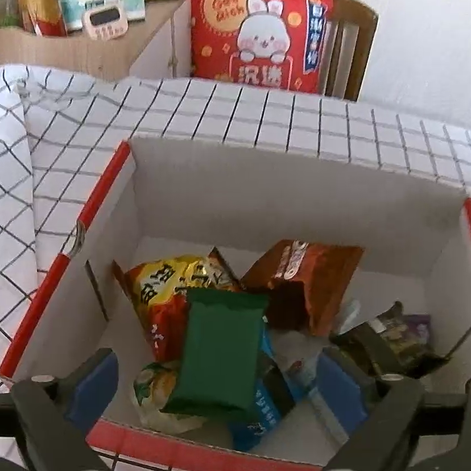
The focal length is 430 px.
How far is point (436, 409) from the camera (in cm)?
8.3
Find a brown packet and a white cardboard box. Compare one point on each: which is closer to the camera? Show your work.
Brown packet: pixel (306, 279), depth ≈ 28.0 cm
White cardboard box: pixel (166, 197), depth ≈ 35.3 cm
Compare the depths: 28.0 < 35.3
Closer to the camera: brown packet
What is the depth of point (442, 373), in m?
0.279
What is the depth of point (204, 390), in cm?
22.5
